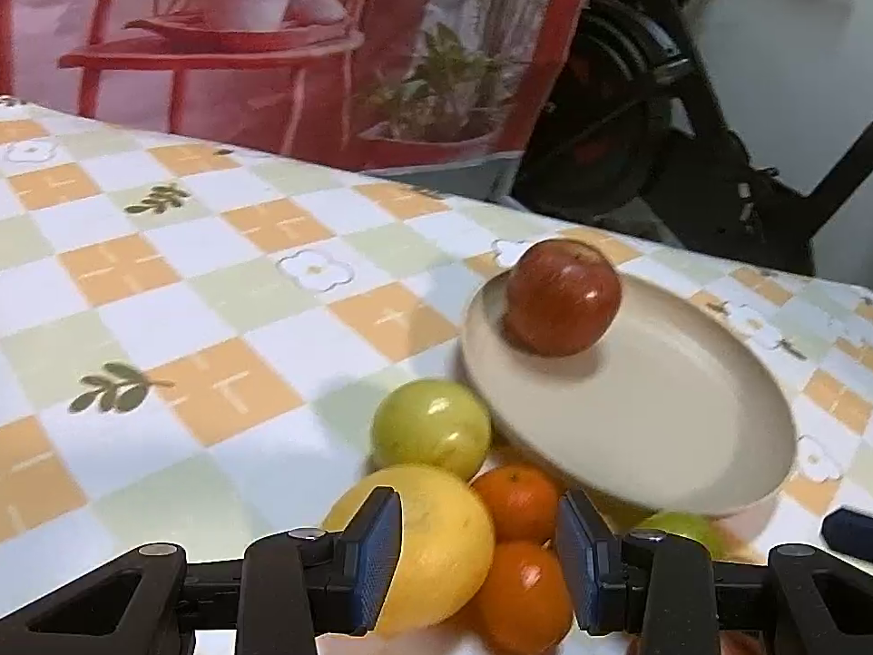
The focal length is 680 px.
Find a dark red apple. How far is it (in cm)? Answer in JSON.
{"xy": [564, 290], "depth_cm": 34.5}
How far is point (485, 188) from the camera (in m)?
1.40
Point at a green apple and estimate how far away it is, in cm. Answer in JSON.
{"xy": [427, 421], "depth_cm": 25.7}
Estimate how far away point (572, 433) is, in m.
0.33
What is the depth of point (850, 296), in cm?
61.8
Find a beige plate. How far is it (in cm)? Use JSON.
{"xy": [670, 417], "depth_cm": 36.2}
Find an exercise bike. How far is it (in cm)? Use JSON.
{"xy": [609, 147], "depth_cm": 137.0}
